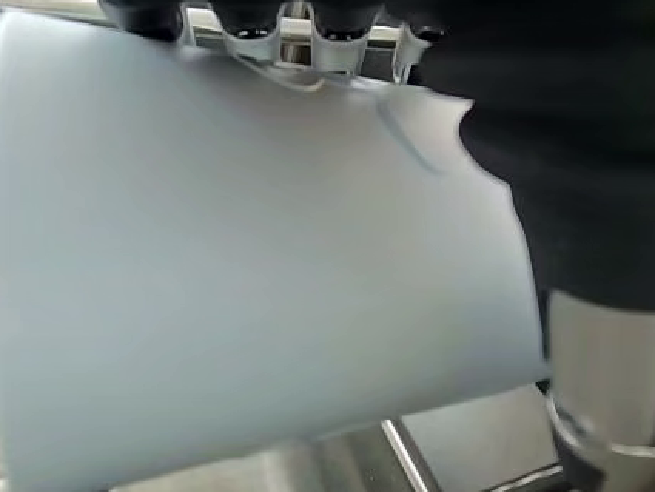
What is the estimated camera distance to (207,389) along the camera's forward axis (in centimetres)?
7.8

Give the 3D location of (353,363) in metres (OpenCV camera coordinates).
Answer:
(0.005, 0.021, 0.086)

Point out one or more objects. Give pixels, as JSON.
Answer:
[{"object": "cup", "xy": [239, 289]}]

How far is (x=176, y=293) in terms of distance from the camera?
0.071 metres

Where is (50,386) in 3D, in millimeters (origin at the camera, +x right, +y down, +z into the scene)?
(-40, 20, 69)

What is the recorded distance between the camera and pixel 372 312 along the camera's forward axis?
0.085 metres

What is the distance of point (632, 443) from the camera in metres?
0.078

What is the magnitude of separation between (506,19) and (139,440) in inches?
3.12

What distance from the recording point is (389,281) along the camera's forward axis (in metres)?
0.085

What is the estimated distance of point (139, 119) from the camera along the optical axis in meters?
0.076

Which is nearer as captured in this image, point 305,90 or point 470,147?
point 470,147

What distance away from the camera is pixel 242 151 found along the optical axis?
80 millimetres

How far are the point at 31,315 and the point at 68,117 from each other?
30 millimetres

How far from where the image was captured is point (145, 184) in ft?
0.239

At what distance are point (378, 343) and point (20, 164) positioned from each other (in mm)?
64

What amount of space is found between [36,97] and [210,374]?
0.051 m

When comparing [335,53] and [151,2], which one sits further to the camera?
[335,53]
